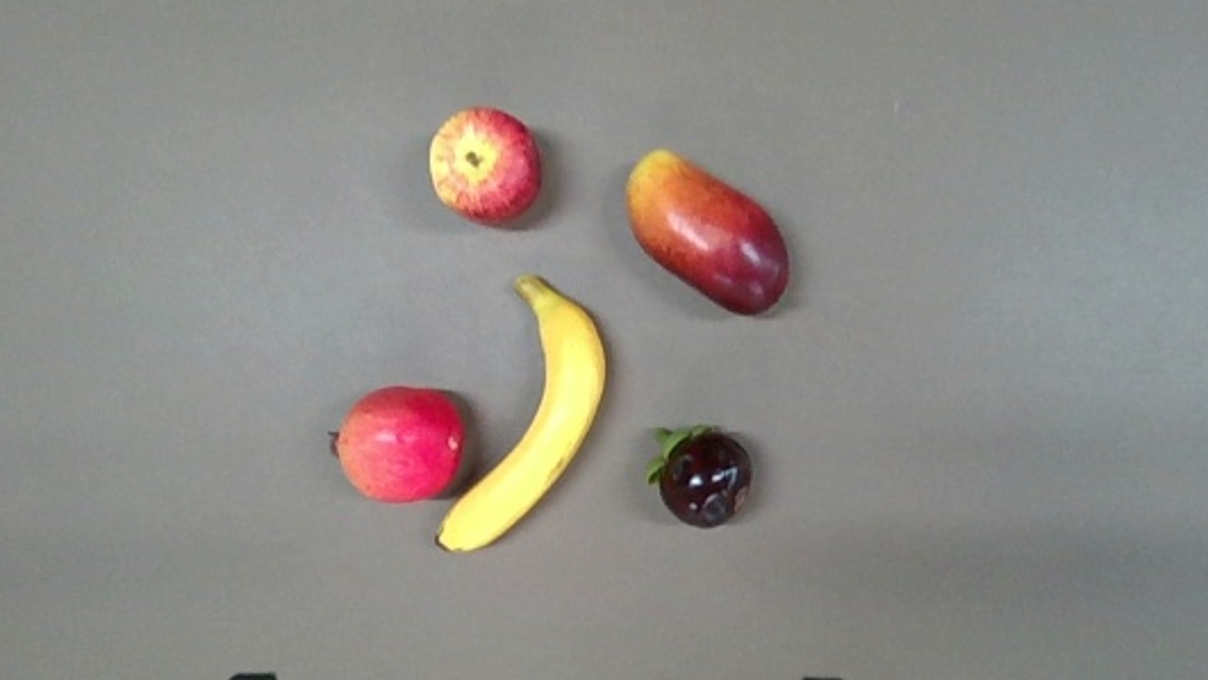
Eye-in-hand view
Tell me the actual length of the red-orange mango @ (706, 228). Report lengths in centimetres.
I make the red-orange mango @ (706, 228) about 11.6 cm.
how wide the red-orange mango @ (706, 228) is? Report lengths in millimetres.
It's about 63 mm across.
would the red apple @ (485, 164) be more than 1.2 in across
Yes
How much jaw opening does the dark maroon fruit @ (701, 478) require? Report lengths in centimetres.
6.4 cm or so.
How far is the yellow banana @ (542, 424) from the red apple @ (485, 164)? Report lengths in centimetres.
Best guess: 16.5 cm.
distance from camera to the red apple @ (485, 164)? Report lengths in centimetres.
The camera is 53.6 cm from the red apple @ (485, 164).
